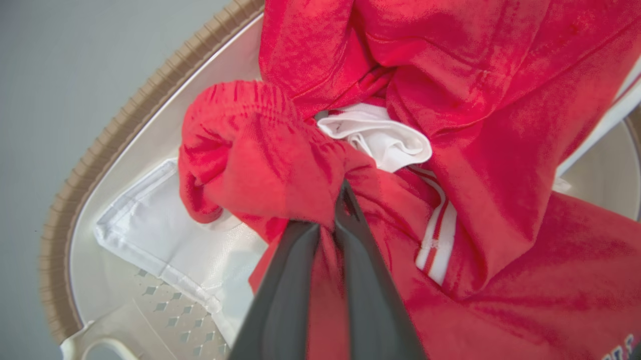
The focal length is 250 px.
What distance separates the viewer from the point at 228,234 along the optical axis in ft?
0.65

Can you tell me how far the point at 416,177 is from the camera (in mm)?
160

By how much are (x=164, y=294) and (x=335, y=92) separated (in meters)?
0.17

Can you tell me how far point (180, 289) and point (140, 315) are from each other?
32 mm

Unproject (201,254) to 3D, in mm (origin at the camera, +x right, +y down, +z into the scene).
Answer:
(-91, 63, 185)

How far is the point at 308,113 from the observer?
14.6 centimetres

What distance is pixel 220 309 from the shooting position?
0.19 meters

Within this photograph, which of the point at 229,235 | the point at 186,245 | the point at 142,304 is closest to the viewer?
the point at 142,304

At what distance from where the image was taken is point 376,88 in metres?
0.15

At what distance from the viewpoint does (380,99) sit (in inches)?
6.23

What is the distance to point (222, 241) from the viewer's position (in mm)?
196

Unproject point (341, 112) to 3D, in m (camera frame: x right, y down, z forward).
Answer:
(0.013, -0.039, 0.157)

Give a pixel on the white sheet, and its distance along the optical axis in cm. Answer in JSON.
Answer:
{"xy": [165, 240], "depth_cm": 16.0}

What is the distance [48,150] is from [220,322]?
0.20 m

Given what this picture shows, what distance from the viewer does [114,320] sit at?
0.13 meters

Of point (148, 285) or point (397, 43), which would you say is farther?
point (148, 285)

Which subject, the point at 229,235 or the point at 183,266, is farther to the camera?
the point at 229,235
